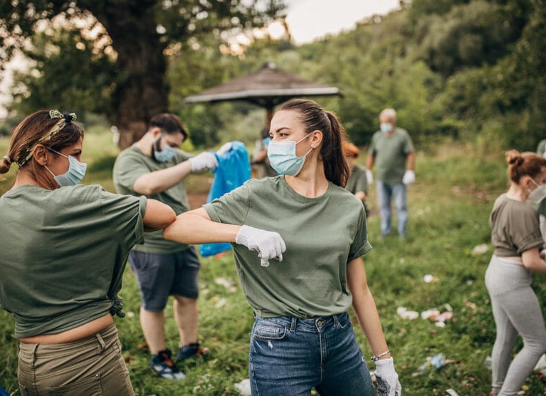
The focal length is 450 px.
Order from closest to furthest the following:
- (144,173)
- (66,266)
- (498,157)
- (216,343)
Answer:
(66,266) → (144,173) → (216,343) → (498,157)

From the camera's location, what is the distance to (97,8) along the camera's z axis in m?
7.76

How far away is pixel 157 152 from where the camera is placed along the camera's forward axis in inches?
141

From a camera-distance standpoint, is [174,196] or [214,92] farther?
[214,92]

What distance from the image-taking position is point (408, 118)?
16404 millimetres

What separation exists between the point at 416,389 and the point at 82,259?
281 cm

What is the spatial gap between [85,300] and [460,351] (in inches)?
134

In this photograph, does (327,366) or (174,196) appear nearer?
(327,366)

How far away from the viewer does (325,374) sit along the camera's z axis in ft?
6.41

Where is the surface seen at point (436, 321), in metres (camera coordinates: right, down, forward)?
(1.67, 1.26, 4.57)

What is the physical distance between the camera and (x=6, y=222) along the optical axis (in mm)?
1764

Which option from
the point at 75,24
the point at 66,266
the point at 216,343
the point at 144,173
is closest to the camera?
the point at 66,266

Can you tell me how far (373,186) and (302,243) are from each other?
411 inches

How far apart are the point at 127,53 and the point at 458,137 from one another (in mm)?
15226

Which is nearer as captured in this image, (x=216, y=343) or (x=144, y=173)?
(x=144, y=173)

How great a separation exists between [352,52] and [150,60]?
62.3 feet

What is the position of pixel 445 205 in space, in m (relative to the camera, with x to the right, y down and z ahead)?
(3.57, 0.15, 9.28)

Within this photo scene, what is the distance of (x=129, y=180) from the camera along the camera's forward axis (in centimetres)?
332

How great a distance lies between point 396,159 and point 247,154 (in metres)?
4.17

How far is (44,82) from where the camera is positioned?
8.26 metres

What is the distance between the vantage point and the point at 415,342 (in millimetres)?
4146

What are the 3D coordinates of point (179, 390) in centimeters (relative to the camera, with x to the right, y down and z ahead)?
(-71, 147, 345)

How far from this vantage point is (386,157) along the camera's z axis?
729 cm
